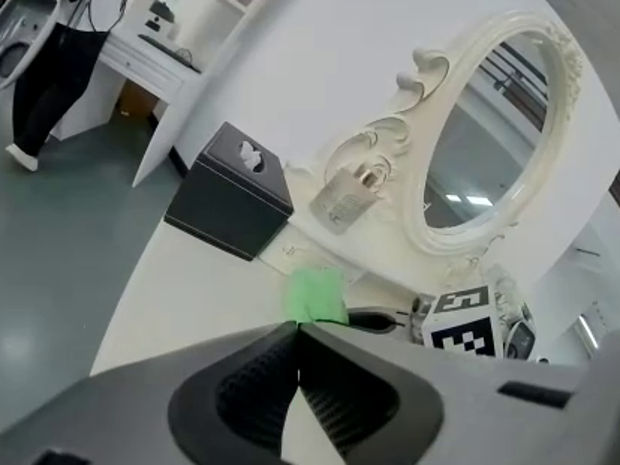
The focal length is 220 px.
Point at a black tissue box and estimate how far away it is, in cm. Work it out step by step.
Location: (234, 207)
Endpoints: (192, 169), (282, 225)
Apparent size = √((282 - 192)² + (225 - 169)²) = 106 px
Actual size ≈ 11.9 cm
Distance = focal length · actual size / apparent size = 220 · 11.9 / 106 = 24.7 cm
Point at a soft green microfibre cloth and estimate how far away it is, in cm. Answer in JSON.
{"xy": [313, 293], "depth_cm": 26.5}
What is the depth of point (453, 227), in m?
0.570
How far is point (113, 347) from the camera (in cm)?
12.0
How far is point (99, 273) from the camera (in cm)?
77.4
